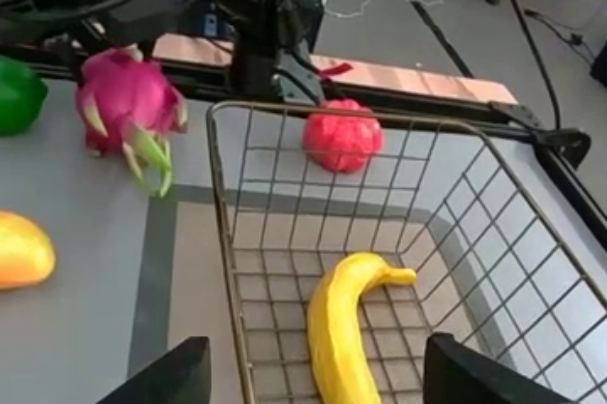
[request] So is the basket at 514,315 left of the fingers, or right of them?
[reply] right
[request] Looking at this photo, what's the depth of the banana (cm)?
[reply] 42.5
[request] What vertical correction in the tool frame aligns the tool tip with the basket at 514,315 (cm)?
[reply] down 14.5
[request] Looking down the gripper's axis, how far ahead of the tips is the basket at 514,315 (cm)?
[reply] 33.7
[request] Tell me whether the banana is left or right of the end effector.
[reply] right
